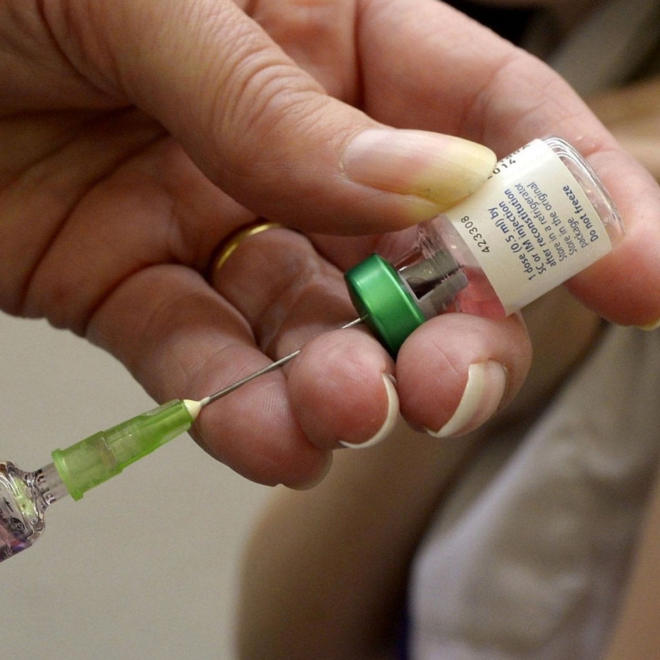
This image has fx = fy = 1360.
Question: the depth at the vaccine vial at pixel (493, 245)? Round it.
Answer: 0.17 m

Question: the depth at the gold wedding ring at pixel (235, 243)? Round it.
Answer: 0.21 m

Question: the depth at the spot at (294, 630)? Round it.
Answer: 0.27 m

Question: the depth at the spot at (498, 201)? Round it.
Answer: 0.17 m

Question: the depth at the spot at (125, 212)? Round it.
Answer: 0.22 m

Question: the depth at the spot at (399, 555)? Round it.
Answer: 0.27 m

